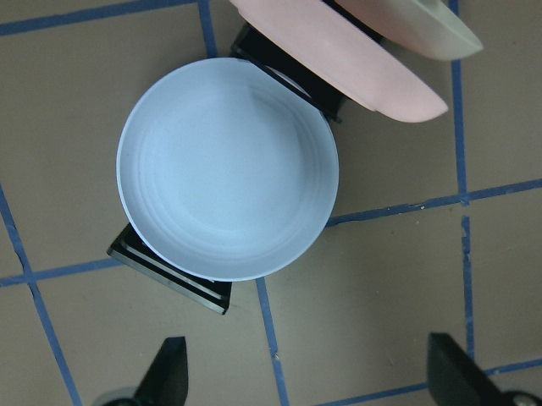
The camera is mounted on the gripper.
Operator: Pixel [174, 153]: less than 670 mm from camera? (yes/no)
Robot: yes
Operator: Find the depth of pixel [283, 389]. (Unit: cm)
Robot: 48.6 cm
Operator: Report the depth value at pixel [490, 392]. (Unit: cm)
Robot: 11.0 cm
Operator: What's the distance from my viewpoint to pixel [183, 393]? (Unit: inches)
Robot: 5.6 in
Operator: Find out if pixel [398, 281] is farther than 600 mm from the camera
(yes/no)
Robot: no
